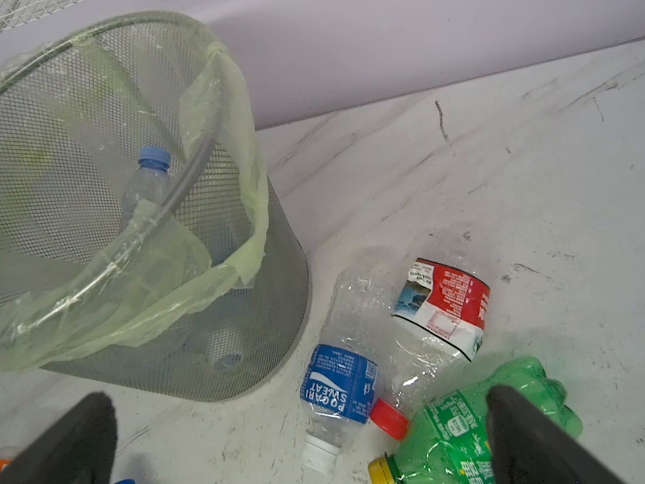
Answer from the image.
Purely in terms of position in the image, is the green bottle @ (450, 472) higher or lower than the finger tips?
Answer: Lower.
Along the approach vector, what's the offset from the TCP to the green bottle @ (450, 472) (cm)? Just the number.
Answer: 11
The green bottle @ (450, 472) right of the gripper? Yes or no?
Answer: Yes.
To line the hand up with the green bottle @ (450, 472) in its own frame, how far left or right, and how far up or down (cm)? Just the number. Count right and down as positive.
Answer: (11, 21)
